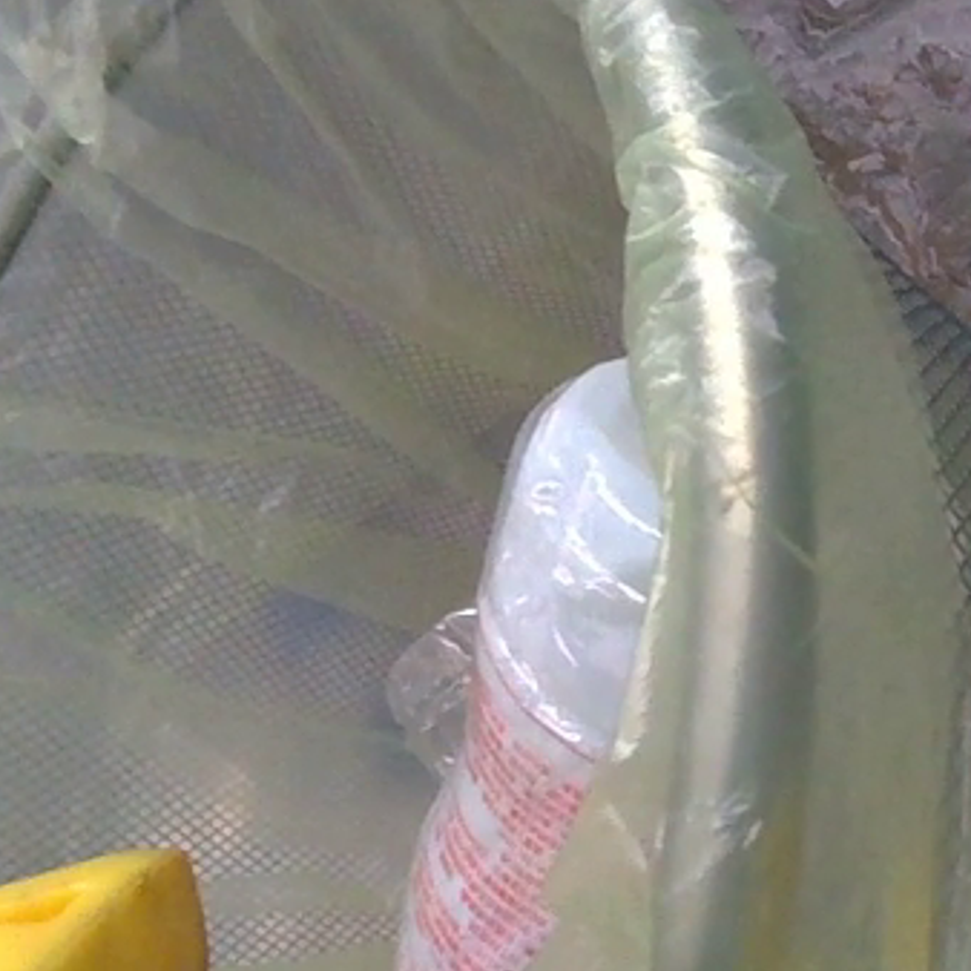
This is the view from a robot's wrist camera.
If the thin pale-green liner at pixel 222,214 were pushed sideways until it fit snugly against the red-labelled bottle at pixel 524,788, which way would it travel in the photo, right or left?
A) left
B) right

B) right

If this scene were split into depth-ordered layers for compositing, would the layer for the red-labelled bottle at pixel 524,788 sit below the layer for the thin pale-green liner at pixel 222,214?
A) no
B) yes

A) no

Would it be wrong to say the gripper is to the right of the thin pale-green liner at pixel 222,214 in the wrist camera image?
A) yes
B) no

B) no

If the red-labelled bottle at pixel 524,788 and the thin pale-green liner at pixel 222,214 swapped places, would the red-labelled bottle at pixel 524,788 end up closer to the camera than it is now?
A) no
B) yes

A) no

